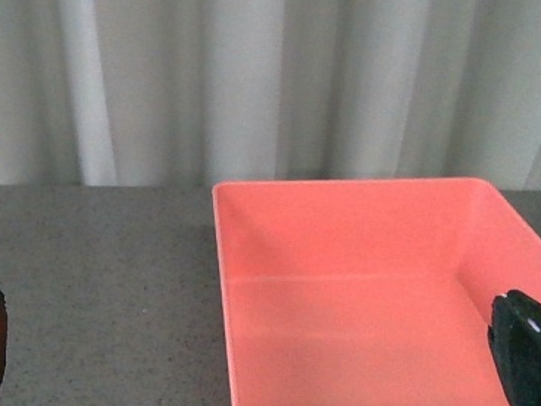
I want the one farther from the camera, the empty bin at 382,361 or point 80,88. Point 80,88 is more distant.
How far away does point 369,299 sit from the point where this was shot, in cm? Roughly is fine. About 55 cm from the camera.
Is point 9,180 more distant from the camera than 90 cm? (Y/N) N
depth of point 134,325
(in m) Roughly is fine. The camera is 0.50 m from point 134,325.
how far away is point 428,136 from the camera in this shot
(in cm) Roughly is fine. Maybe 74 cm.
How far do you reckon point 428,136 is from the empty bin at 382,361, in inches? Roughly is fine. Best guess: 13 in.
